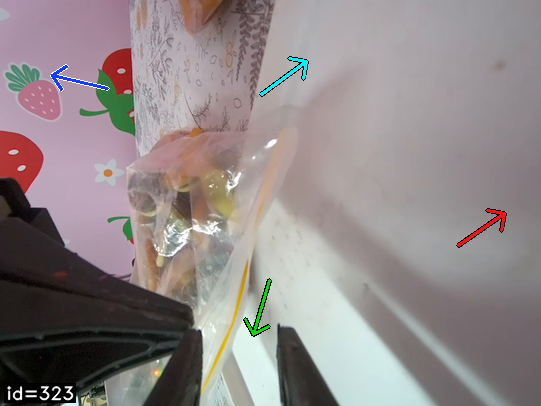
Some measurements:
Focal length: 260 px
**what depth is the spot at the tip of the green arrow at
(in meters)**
0.179 m.

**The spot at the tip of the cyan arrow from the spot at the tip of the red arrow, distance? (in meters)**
0.079 m.

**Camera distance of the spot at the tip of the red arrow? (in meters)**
0.068 m.

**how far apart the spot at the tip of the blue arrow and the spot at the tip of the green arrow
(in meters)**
0.538 m.

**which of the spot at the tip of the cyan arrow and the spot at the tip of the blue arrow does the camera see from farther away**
The spot at the tip of the blue arrow.

